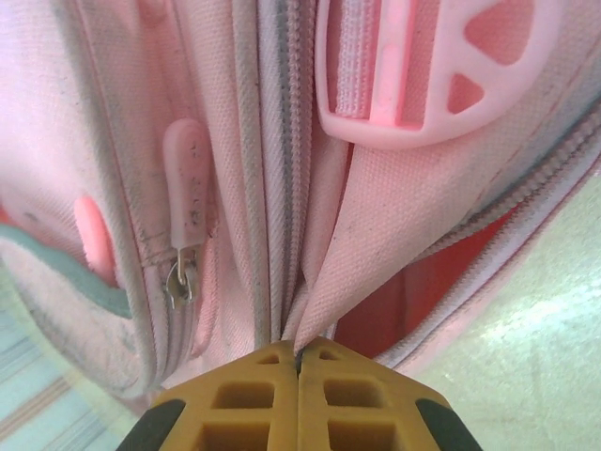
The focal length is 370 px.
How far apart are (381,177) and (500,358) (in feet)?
0.362

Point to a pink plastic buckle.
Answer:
(441, 75)

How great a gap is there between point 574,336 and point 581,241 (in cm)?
3.8

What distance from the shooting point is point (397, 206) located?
0.079m

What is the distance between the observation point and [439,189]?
0.076 metres

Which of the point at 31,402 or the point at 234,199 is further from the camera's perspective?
the point at 31,402

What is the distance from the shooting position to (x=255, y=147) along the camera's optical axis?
0.085 meters

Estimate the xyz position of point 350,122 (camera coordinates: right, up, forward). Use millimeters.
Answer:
(11, 21, 78)

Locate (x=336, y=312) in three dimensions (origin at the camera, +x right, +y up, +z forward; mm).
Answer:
(9, -20, 83)

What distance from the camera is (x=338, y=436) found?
0.059m

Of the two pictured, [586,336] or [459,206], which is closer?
[459,206]

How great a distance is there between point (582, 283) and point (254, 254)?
10.4 cm

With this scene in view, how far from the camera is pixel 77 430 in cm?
66.1

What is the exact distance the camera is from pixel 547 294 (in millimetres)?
124

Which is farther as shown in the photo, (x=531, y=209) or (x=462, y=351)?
(x=462, y=351)

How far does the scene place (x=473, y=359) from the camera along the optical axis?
152mm

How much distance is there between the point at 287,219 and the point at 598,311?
0.350 ft

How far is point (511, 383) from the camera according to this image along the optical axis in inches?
5.82
